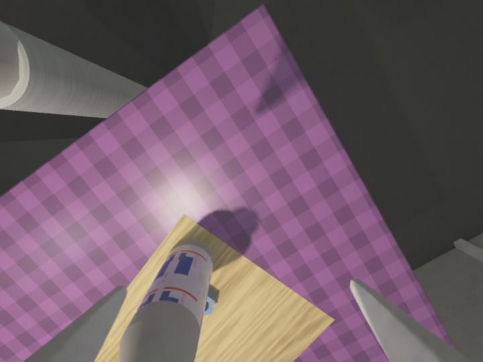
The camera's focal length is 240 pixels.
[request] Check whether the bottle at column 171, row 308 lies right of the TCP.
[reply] No.
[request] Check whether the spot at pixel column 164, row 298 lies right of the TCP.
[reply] No.
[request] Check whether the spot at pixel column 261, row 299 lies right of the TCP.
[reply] Yes.
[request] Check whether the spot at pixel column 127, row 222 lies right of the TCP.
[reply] No.
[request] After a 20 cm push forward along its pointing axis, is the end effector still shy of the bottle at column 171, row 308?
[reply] No.
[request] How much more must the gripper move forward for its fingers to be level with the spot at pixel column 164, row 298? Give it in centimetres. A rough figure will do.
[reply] About 8 cm.
